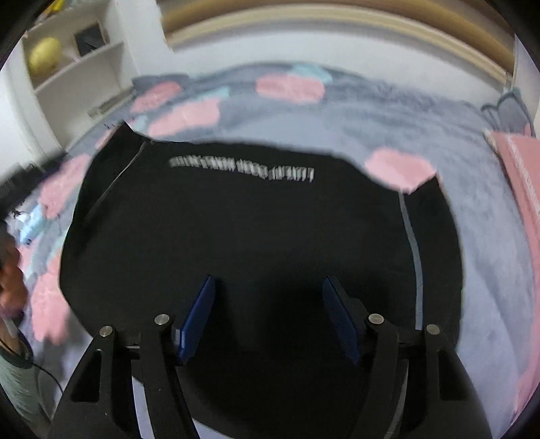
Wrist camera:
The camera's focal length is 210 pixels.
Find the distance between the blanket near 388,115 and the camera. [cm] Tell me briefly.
The depth of the blanket near 388,115 is 40.3 cm.

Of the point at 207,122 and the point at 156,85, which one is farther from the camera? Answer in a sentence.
From the camera's viewpoint, the farther of the point at 156,85 and the point at 207,122 is the point at 156,85.

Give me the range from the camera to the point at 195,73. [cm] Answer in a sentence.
In camera coordinates, the point at 195,73 has a depth of 72.5 cm.

